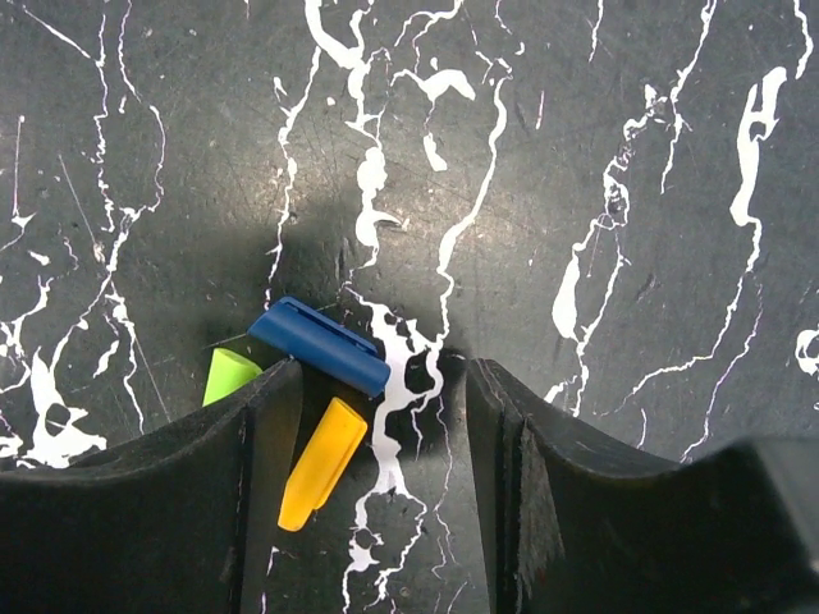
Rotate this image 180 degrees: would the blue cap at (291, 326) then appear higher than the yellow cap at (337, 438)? no
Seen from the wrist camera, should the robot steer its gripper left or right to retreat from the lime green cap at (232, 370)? right
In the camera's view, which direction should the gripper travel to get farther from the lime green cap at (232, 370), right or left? right
